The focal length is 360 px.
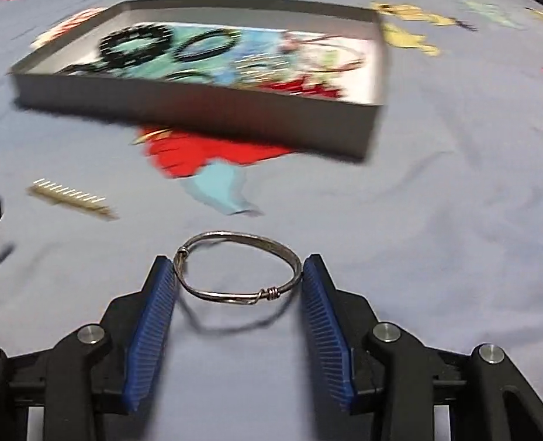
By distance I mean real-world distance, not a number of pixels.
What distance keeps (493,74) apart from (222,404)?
37.7 cm

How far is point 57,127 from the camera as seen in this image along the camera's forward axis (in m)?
0.219

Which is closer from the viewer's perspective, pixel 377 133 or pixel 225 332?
pixel 225 332

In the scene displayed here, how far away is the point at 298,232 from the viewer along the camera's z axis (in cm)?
16.1

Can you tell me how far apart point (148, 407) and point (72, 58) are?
1.096ft

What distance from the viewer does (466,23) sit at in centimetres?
42.0

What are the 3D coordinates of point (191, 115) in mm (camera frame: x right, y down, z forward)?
(-49, -64, 210)

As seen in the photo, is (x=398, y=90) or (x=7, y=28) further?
(x=7, y=28)

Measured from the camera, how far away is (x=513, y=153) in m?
0.209

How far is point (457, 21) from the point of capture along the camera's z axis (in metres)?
0.421

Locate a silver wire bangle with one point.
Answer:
(240,266)

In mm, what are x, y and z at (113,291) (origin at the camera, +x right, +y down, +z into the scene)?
(-64, 30, 136)

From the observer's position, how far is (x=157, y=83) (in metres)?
0.197

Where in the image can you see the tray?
[193, 103]

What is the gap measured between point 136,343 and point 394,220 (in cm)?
13.1

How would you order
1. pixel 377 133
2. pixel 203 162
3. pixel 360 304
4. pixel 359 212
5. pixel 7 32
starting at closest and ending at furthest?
pixel 360 304 → pixel 359 212 → pixel 203 162 → pixel 377 133 → pixel 7 32

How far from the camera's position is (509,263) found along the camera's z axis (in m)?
0.148

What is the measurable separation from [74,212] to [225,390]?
11.8cm

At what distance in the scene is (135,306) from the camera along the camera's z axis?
88 mm
